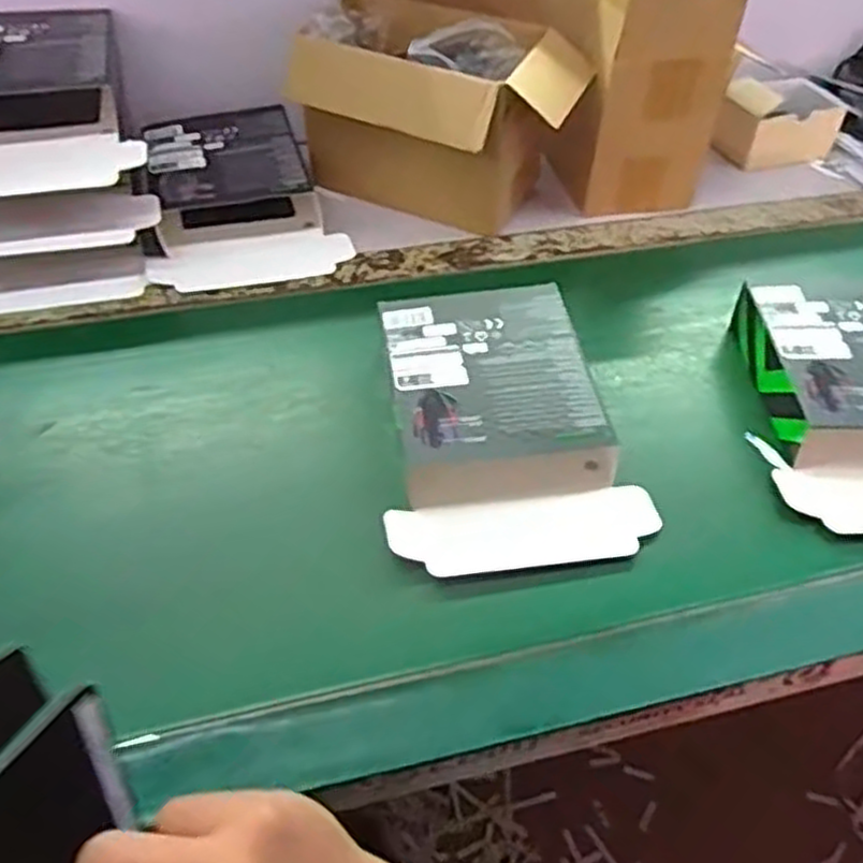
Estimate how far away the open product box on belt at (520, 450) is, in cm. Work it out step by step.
Edges: (526, 285), (526, 570)
Physical size ≈ 22.4 cm
Size in pixels = 570 − 285 = 285 px
Focal length ≈ 810 px
Distance from the camera = focal length × physical size / size in pixels = 810 × 22.4 / 285 = 63.7 cm
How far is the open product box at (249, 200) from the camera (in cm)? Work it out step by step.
Edges: (147, 258), (352, 257)
Physical size ≈ 21.2 cm
Size in pixels = √((352 − 147)² + (258 − 257)²) = 205 px
Distance from the camera = focal length × physical size / size in pixels = 810 × 21.2 / 205 = 83.8 cm
